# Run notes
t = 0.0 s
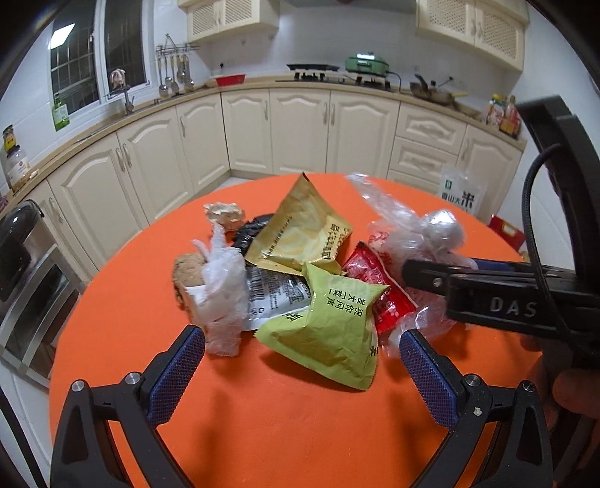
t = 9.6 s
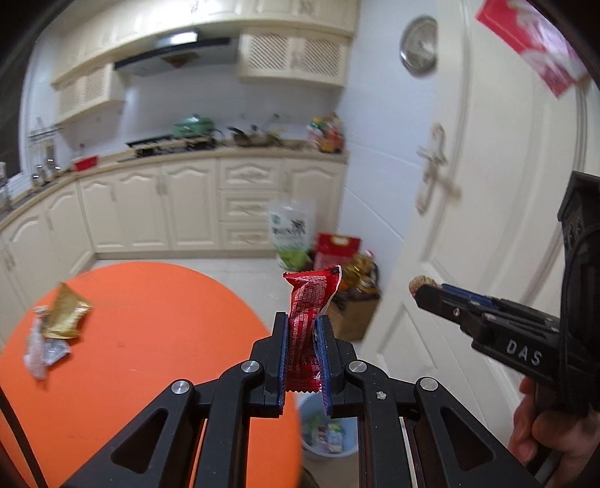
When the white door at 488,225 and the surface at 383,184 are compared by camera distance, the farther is the surface at 383,184.
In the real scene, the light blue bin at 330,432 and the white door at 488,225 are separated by 0.790 m, point to point.
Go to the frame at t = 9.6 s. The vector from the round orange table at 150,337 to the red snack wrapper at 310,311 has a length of 0.253 m.
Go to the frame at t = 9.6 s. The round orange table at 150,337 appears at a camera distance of 0.259 m.
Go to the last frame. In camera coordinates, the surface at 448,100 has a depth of 0.383 m.
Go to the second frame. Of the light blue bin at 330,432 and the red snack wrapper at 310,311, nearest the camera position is the red snack wrapper.
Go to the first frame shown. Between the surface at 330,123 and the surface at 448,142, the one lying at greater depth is the surface at 330,123.
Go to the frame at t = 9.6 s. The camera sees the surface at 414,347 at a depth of 0.588 m.
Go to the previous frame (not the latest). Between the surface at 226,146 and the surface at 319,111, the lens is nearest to the surface at 319,111.
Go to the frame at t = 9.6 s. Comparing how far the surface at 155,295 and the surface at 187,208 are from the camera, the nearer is the surface at 155,295.
